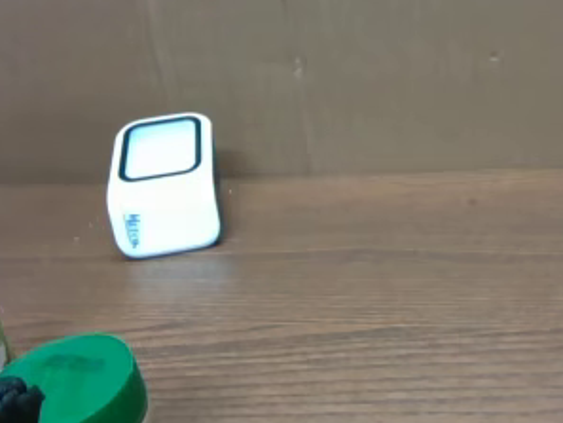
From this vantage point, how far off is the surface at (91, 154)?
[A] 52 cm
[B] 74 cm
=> B
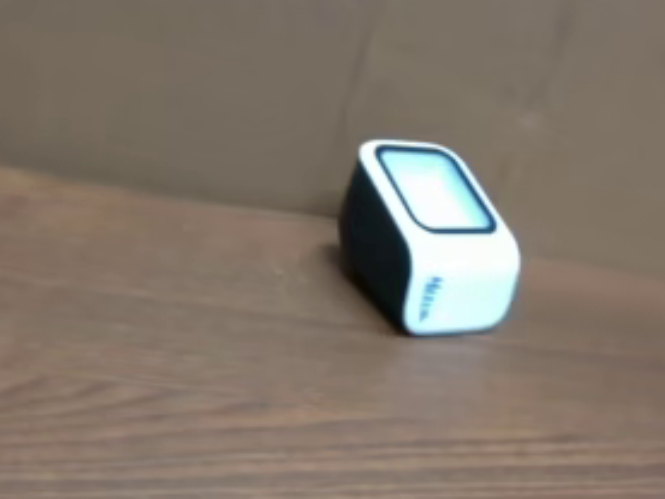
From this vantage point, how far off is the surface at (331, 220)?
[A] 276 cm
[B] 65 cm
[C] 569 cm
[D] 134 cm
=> B
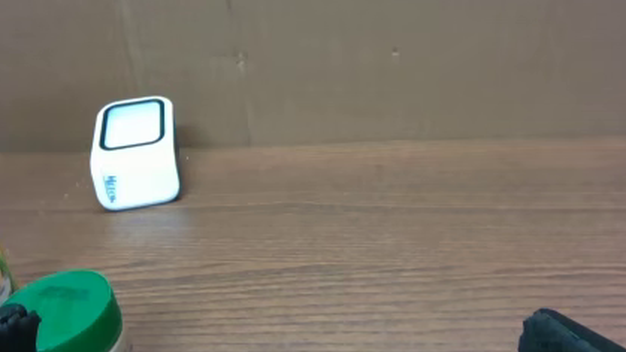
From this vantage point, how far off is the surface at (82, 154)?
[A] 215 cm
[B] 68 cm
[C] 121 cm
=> B
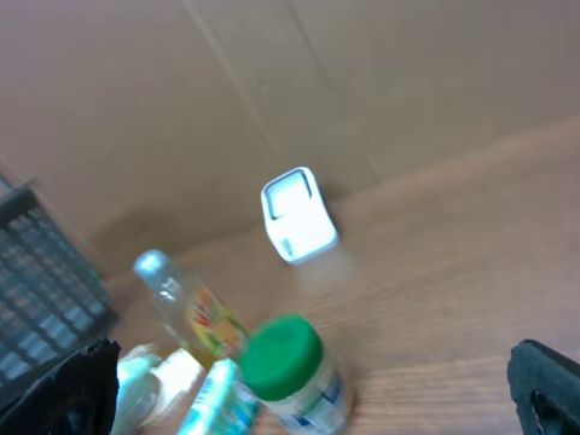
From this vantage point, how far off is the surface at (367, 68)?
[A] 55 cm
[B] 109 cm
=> A
